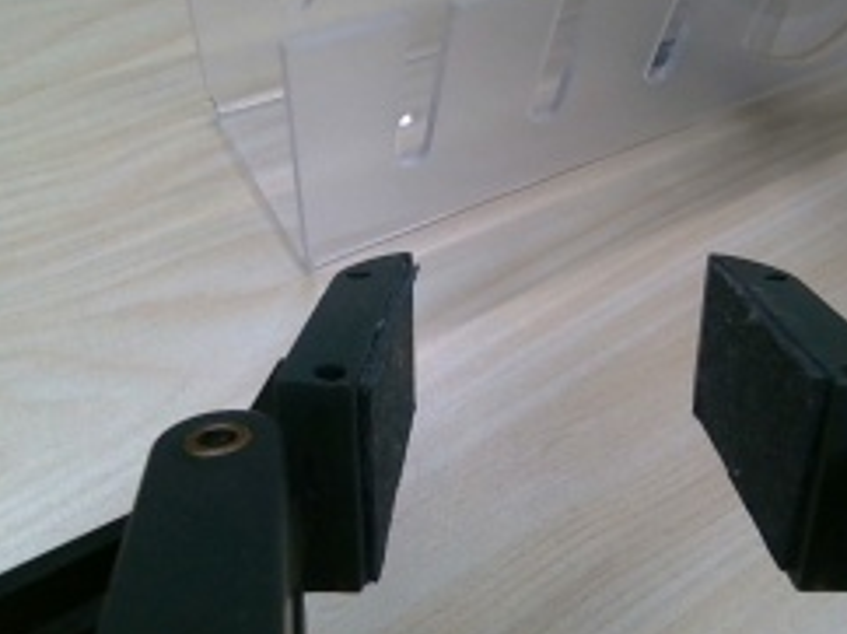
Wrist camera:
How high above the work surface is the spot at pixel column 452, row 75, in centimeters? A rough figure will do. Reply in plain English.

It's 5 centimeters up.

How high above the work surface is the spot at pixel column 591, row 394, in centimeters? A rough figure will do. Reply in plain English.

It's 0 centimeters up.

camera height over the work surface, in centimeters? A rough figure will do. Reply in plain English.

It's 16 centimeters up.

